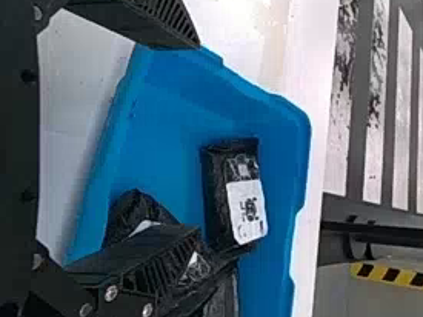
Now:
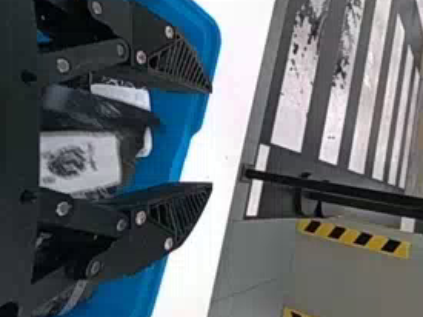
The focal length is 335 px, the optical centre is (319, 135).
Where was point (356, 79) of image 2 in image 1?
[388, 117]
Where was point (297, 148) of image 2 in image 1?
[341, 192]
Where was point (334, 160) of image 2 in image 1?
[377, 200]
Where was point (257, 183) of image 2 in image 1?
hidden
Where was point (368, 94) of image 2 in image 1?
[402, 130]
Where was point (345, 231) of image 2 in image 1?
[399, 273]
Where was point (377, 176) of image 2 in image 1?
[421, 210]
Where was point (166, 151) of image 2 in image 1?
[279, 233]
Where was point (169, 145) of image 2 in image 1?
[281, 227]
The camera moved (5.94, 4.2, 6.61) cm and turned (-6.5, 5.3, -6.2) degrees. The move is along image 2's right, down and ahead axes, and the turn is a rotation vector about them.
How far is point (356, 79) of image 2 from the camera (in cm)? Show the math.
Match in image 1: (388, 117)
Lens distortion: small
With the camera's turn undone = (388, 117) rotated by (6.5, -5.3, 6.2) degrees = (360, 85)
Disparity in y = 85 − 79 = 6 px, too small to triangulate
Estimated depth ≈ 321.3 cm
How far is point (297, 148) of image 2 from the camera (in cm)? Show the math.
Match in image 1: (341, 192)
Lens distortion: small
With the camera's turn undone = (341, 192) rotated by (6.5, -5.3, 6.2) degrees = (306, 154)
Disparity in x = 306 − 297 = 9 px, too small to triangulate
Estimated depth ≈ 231.3 cm
